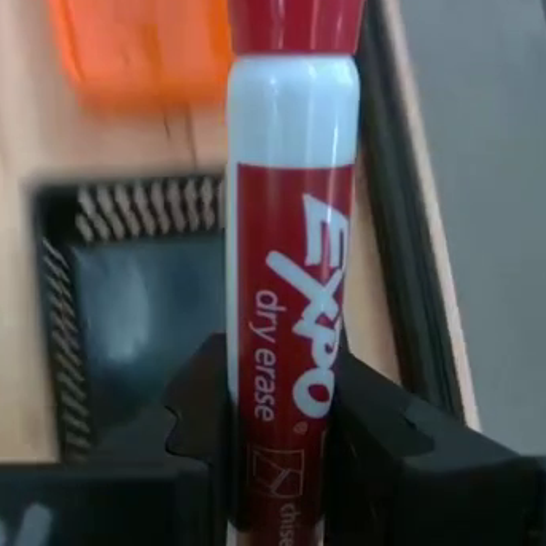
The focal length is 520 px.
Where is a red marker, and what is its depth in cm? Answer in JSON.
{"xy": [295, 10], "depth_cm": 5.8}
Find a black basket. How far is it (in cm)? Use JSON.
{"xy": [128, 234], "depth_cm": 22.3}
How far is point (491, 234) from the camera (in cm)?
130.9
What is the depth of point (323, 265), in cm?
6.7
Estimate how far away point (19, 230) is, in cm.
22.8
